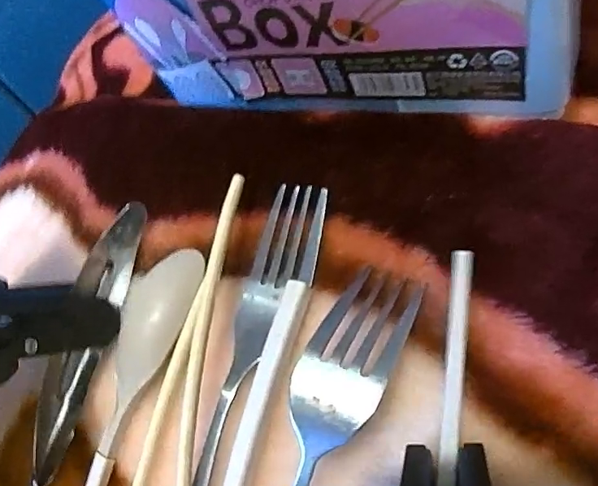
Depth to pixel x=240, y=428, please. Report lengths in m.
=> I'd say 0.136 m.
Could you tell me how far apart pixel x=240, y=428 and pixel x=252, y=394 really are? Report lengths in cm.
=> They're about 1.0 cm apart.
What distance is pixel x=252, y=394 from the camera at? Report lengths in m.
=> 0.139 m.
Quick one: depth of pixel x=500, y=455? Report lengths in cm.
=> Depth: 10.5 cm.
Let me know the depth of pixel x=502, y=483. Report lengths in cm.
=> I'd say 10.1 cm.
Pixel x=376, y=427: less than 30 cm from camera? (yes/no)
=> Yes.
